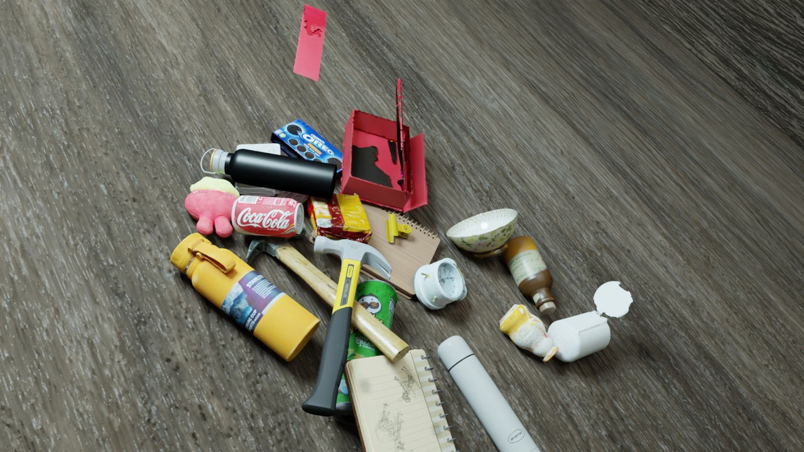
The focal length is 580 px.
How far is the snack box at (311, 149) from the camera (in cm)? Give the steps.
Edge pixels: (280, 127), (341, 176)
Actual size across the view ≈ 15.5 cm
Apparent size = √((341 − 280)² + (176 − 127)²) = 78 px
Depth = focal length × actual size ÷ apparent size = 580 × 15.5 ÷ 78 = 115.3 cm
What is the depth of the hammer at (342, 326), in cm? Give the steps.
Edge pixels: (344, 239), (332, 415)
Actual size across the view ≈ 24.9 cm
Apparent size = √((344 − 332)² + (415 − 239)²) = 176 px
Depth = focal length × actual size ÷ apparent size = 580 × 24.9 ÷ 176 = 82.1 cm
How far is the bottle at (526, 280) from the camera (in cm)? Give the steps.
Edge pixels: (513, 238), (550, 313)
Actual size across the view ≈ 16.4 cm
Apparent size = √((550 − 513)² + (313 − 238)²) = 84 px
Depth = focal length × actual size ÷ apparent size = 580 × 16.4 ÷ 84 = 113.2 cm
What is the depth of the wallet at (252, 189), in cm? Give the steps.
Edge pixels: (258, 143), (259, 195)
Actual size across the view ≈ 9.6 cm
Apparent size = √((259 − 258)² + (195 − 143)²) = 52 px
Depth = focal length × actual size ÷ apparent size = 580 × 9.6 ÷ 52 = 107.1 cm
